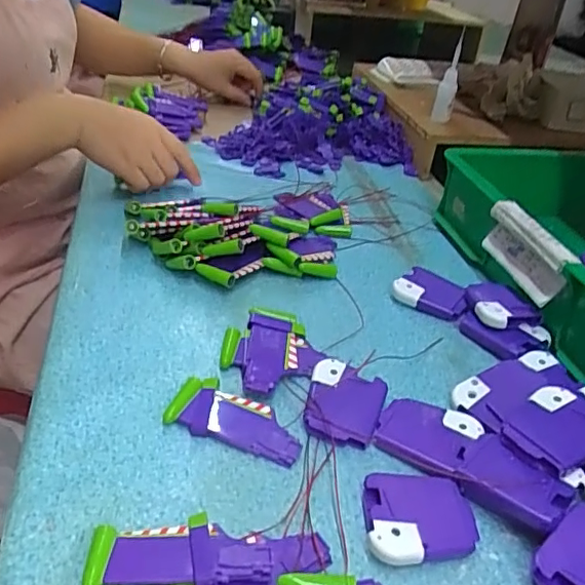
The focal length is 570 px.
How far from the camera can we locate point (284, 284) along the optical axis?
508mm

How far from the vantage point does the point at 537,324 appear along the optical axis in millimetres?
468

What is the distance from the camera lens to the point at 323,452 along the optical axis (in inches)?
14.22

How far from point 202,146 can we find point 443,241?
1.129 feet

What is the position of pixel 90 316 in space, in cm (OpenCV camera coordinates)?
(-16.0, 1.9, 45.2)

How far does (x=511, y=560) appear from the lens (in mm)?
314

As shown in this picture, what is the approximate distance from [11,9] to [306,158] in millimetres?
371

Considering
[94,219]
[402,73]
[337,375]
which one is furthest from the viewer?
[402,73]

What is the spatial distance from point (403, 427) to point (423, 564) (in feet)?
0.29

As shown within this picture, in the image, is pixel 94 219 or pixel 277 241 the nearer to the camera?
pixel 277 241

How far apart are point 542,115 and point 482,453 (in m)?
0.56

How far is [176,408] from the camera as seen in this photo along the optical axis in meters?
0.37

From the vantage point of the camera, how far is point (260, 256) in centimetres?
51.2

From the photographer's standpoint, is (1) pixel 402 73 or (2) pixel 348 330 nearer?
(2) pixel 348 330

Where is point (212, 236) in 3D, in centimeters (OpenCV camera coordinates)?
(-6.9, -4.9, 49.4)

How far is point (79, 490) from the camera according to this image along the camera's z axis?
0.32 meters

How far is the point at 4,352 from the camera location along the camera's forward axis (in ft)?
2.19

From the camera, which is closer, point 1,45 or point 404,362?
point 404,362

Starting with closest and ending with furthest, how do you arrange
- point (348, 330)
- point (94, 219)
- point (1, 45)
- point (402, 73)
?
point (348, 330) < point (94, 219) < point (1, 45) < point (402, 73)

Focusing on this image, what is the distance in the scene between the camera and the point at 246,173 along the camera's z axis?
2.282ft

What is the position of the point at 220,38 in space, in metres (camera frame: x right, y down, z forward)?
(-0.129, -0.454, 1.018)

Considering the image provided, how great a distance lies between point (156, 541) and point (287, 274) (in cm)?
27.1

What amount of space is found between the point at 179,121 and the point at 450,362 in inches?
20.66
